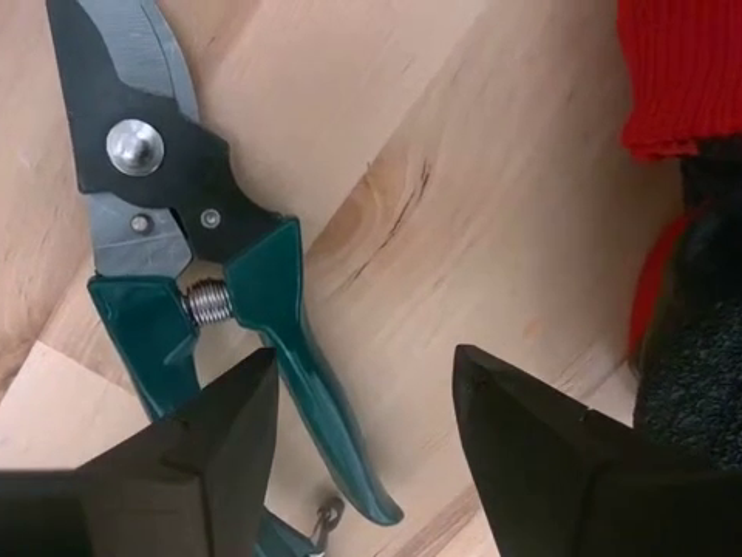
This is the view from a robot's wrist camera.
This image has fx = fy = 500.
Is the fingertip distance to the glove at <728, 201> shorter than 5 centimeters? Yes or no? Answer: No.
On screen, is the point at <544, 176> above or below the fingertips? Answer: Above.
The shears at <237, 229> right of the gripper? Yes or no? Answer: No.
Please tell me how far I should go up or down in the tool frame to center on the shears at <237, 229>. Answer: 0.026 meters up.
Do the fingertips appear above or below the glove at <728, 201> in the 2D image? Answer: Below.
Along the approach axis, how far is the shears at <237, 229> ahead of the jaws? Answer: Approximately 0.018 meters.
